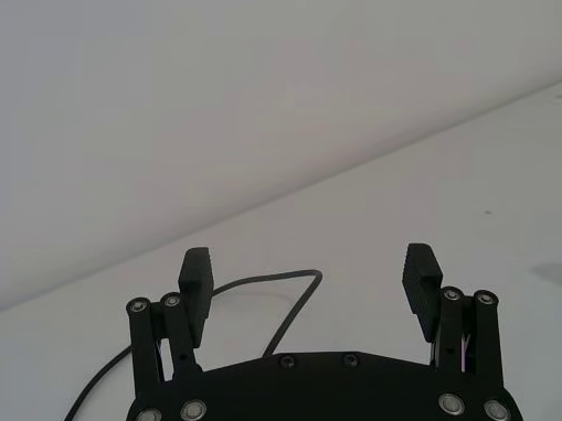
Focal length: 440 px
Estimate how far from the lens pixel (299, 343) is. 15.2 in
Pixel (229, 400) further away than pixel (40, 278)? no
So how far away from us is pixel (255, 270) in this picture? 18.9 in
